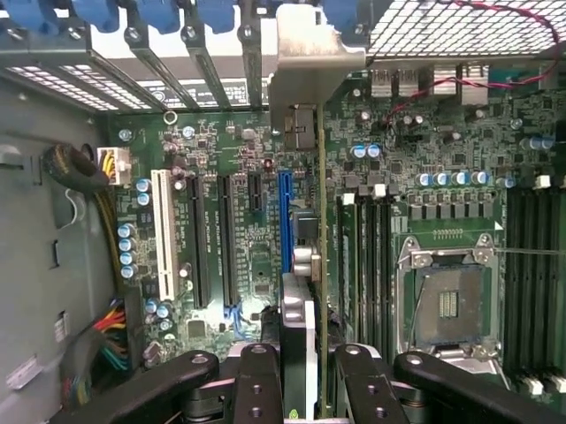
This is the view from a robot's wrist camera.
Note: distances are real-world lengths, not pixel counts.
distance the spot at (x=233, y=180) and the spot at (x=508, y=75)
About 0.197 metres

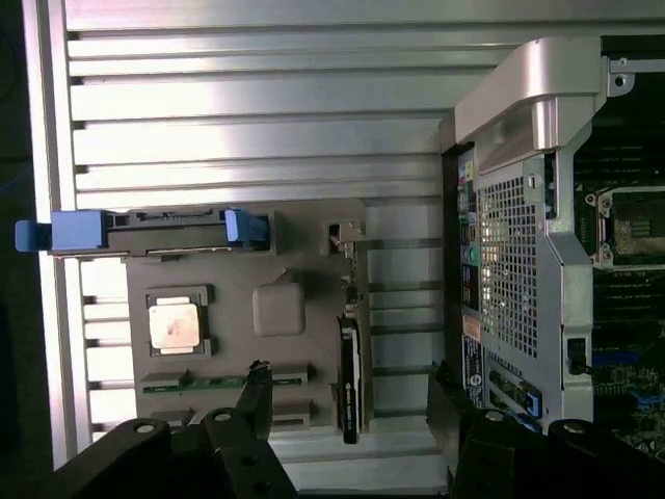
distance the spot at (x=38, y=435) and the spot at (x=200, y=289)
About 1.424 metres

